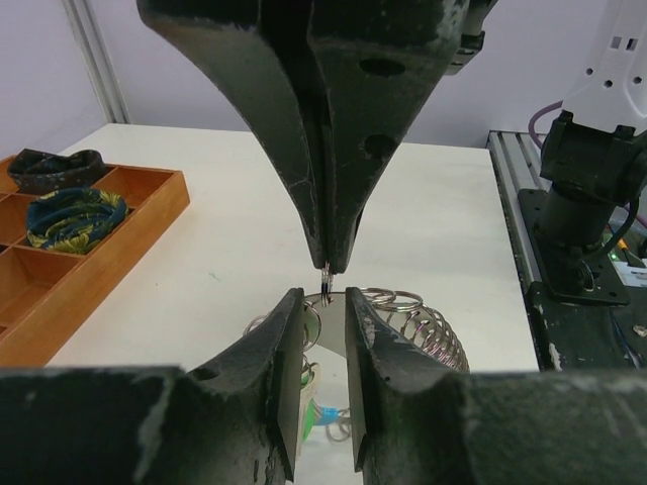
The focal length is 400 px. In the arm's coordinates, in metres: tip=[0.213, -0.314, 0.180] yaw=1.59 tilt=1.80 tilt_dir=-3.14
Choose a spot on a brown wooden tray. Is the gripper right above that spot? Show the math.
Brown wooden tray: pixel (62, 307)
Going straight down, the gripper lands at: (323, 292)
Gap right in the image ≈ -0.234 m
Gap up in the image ≈ 0.128 m, after correcting for the viewing angle (in raw pixels, the point is below the landing spot)
Image right, in the arm's axes = (cos(yaw), sin(yaw)) = (cos(1.59), sin(1.59)) = (-0.019, 1.000)
Image up, in the arm's axes = (-sin(yaw), cos(yaw)) = (-1.000, -0.019)
Move = gap right * image right + gap up * image up = -0.234 * (-0.019, 1.000) + 0.128 * (-1.000, -0.019) = (-0.124, -0.236) m
New position = tip + move = (0.213, -0.314) + (-0.124, -0.236) = (0.089, -0.550) m
Distance to move = sqrt((-0.124)^2 + (-0.236)^2) = 0.267 m
Lined up (within 0.02 m)? 0.267 >= 0.02, so no
